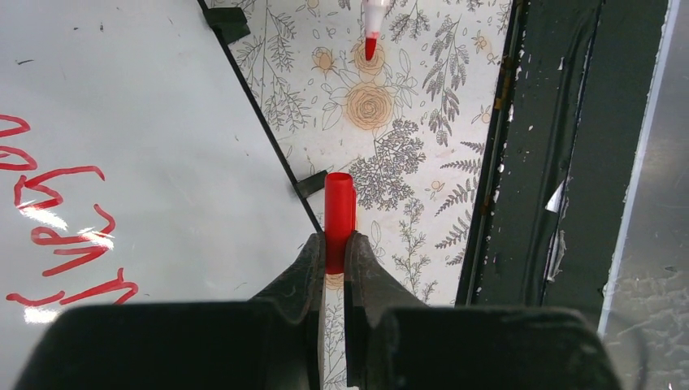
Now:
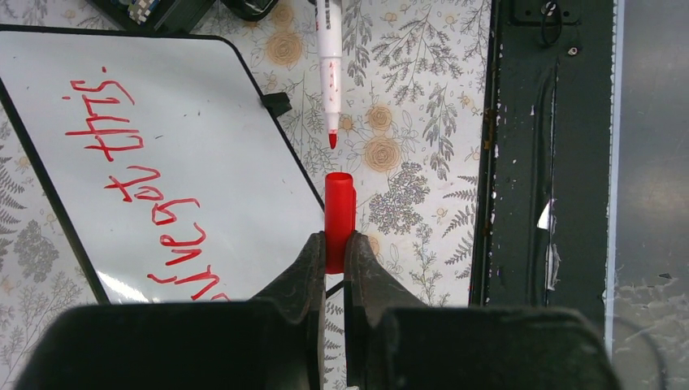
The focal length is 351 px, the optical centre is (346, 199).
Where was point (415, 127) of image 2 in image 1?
[414, 74]
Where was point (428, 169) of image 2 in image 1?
[426, 130]
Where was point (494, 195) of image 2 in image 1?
[501, 168]
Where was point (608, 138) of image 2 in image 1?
[643, 107]
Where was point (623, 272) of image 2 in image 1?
[629, 263]
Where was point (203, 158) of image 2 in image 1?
[110, 101]
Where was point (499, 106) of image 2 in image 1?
[522, 54]
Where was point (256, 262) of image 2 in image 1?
[195, 258]
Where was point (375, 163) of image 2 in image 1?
[360, 118]
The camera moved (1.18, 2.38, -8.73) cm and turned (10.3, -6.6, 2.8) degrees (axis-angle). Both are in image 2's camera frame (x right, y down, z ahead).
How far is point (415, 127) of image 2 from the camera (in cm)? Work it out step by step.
Same point in image 1: (414, 74)
Lens distortion: small
Corrected for the turn = (414, 74) rotated by (-10.3, 6.6, -2.8) degrees = (448, 135)
Parallax in x = 448 - 415 = 33 px
Pixels from centre = 448 - 346 = 102 px
Depth = (focal length · move right - pixels from centre · move ahead) / parallax = (351 · 1.18 - 102 · (-8.73)) / 33 = (414.18 - (-890.46)) / 33 = 1304.64 / 33 = 39.5 cm
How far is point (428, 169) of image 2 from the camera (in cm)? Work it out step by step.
Same point in image 1: (426, 130)
Lens distortion: small
Corrected for the turn = (426, 130) rotated by (-10.3, 6.6, -2.8) degrees = (466, 188)
Parallax in x = 466 - 428 = 38 px
Pixels from centre = 466 - 346 = 120 px
Depth = (focal length · move right - pixels from centre · move ahead) / parallax = (351 · 1.18 - 120 · (-8.73)) / 38 = (414.18 - (-1047.6)) / 38 = 1461.78 / 38 = 38.5 cm
